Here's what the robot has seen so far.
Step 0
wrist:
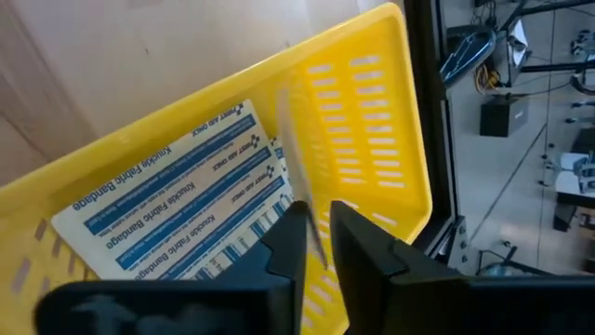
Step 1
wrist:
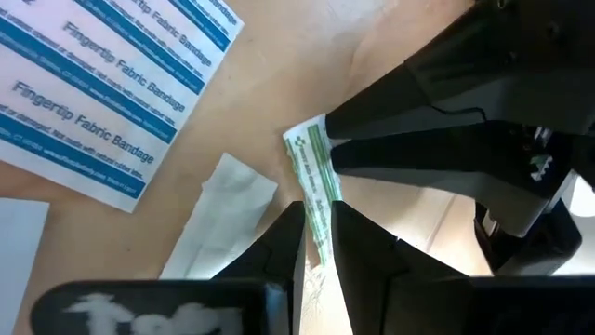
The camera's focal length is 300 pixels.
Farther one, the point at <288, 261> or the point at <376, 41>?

the point at <376, 41>

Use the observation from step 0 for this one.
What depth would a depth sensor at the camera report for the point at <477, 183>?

267 cm

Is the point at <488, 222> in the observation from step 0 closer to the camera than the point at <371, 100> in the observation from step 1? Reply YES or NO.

NO

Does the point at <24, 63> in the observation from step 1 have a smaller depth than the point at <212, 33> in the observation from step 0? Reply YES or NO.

YES

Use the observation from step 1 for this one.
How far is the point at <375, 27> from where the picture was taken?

12 cm

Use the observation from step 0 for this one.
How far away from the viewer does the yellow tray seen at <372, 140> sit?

16 cm

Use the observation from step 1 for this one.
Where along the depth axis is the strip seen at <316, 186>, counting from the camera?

10 cm

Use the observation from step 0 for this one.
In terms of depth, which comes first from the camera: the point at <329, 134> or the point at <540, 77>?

the point at <329, 134>

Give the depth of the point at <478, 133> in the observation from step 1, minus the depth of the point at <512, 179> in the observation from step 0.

-312 cm

